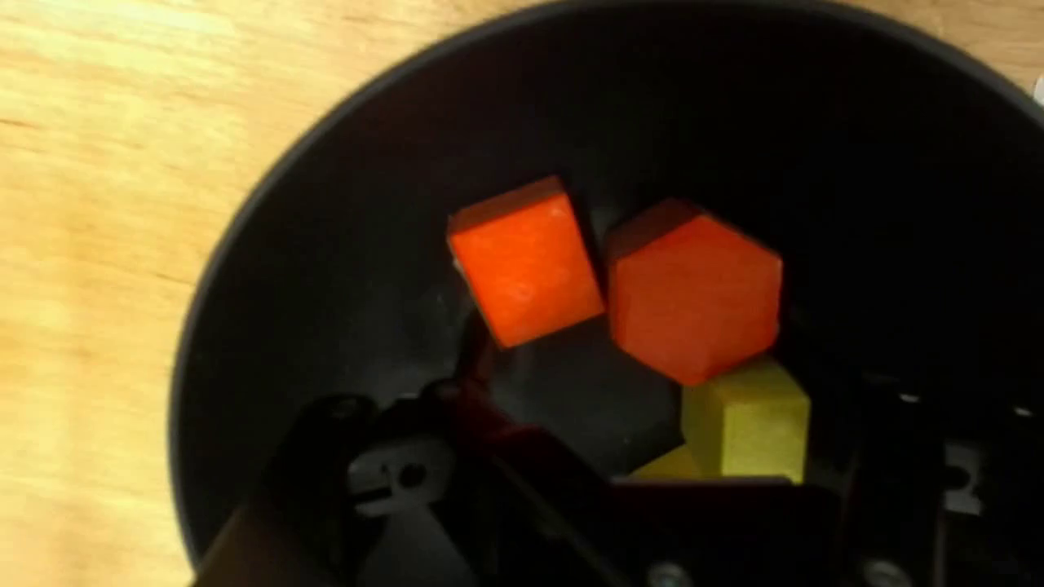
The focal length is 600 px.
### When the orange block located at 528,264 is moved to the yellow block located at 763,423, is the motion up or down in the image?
Down

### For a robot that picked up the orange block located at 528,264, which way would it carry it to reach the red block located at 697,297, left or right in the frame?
Right

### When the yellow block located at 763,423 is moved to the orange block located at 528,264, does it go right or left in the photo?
Left

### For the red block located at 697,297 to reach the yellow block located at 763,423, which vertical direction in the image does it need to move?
Down

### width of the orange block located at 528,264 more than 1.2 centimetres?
Yes

